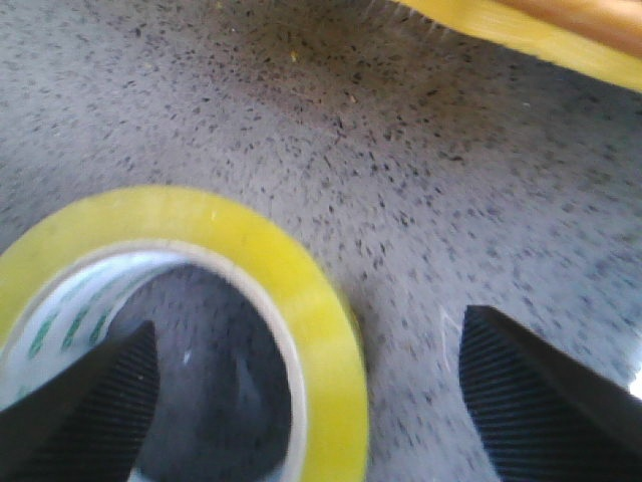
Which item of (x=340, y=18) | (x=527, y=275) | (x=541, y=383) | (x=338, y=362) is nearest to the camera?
(x=541, y=383)

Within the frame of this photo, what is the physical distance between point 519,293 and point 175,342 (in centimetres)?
11.9

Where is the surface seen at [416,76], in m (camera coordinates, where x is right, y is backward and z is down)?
(0.034, -0.179, -0.051)

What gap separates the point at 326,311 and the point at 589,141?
11.1 centimetres

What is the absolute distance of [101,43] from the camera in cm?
19.3

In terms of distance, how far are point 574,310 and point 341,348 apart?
0.086 meters

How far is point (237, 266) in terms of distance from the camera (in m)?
0.131

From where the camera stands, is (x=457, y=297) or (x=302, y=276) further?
(x=457, y=297)

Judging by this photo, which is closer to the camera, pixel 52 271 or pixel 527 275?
pixel 52 271

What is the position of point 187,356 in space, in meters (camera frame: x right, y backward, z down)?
(-0.047, -0.173, 0.048)

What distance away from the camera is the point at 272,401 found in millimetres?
169

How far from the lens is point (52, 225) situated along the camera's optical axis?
0.139 meters

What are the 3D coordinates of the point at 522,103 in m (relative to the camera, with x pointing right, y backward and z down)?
(0.070, -0.173, -0.040)

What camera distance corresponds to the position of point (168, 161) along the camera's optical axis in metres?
0.184

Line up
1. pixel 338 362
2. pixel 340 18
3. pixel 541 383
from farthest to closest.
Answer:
pixel 340 18 → pixel 338 362 → pixel 541 383

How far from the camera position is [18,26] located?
0.648 ft

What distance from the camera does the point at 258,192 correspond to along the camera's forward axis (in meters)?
0.179

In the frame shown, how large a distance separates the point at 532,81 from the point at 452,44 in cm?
3.1

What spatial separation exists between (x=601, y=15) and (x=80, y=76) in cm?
17.8

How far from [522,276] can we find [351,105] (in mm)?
83

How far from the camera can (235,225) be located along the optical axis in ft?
0.437

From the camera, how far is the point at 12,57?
0.644 ft

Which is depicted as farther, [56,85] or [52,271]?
[56,85]
